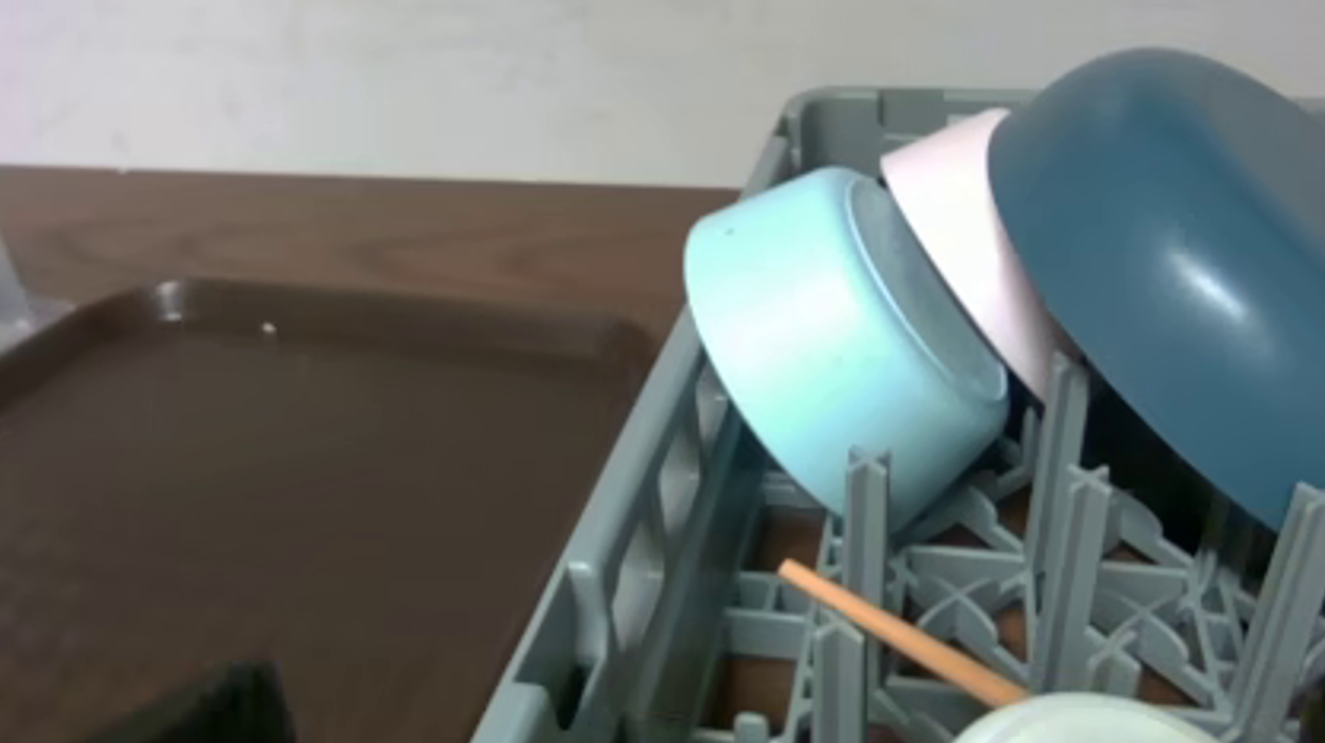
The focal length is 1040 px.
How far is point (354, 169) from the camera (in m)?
0.67
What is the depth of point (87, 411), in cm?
44.1
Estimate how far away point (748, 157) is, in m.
0.62
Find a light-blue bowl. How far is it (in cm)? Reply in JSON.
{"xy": [859, 366], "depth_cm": 28.5}
